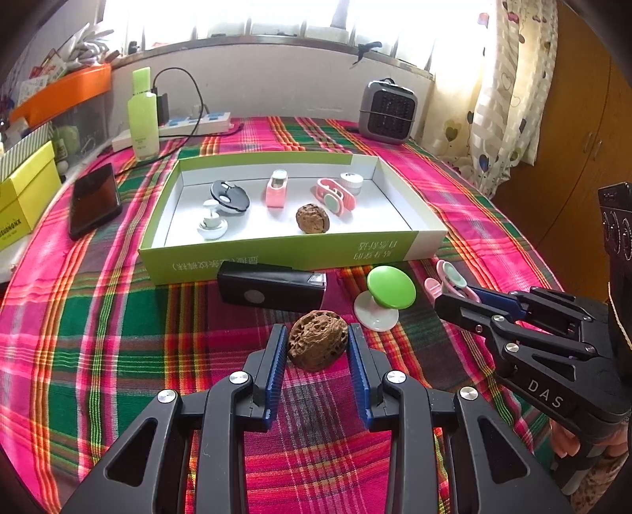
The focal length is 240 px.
### Please give distance of pixel (170, 344) from pixel (186, 351). Give it in cm.
1.2 centimetres

### How far into the scene is pixel (442, 129), counting from the camera? Give it in cm.
60.2 centimetres

### Pick the nearer of pixel (186, 351) and pixel (165, 220).
Pixel (186, 351)

### How far is pixel (133, 216) from where the picture was taken? Give it in cm.
20.1 centimetres

### Find the distance between pixel (442, 129) and pixel (133, 216). Give it in cm.
81.2 centimetres

